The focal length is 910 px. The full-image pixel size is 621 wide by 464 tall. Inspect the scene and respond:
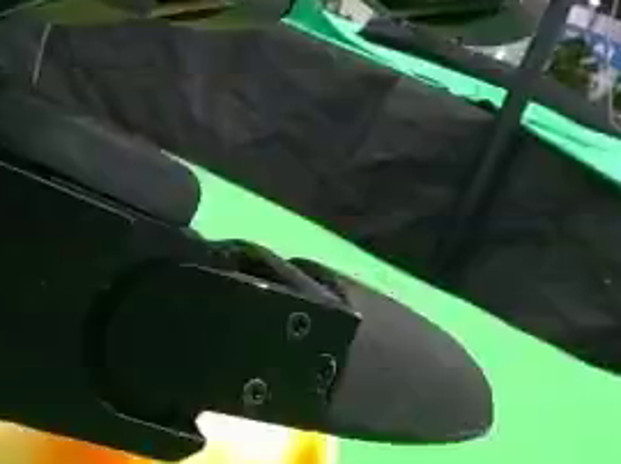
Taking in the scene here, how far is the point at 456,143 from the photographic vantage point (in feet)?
3.099

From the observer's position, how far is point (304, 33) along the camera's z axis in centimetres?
99.6

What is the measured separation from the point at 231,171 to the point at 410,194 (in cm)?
21.3

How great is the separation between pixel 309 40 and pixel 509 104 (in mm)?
237

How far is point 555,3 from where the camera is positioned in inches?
34.05

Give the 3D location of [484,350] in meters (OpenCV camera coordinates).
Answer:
(0.090, 0.061, 0.470)

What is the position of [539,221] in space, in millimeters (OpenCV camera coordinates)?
(238, -11, 933)

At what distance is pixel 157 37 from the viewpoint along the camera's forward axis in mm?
1055

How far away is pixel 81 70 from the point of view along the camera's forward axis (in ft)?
3.595

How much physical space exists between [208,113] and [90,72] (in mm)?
161

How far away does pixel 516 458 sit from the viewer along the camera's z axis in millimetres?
356

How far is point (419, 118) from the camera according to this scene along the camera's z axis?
95.6 centimetres

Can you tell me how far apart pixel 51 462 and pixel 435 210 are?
0.794 meters

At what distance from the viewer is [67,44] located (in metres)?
1.098

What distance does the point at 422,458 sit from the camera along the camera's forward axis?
1.064 ft

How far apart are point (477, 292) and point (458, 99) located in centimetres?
20.7

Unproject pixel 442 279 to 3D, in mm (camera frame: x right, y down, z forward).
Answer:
(142, 49, 972)
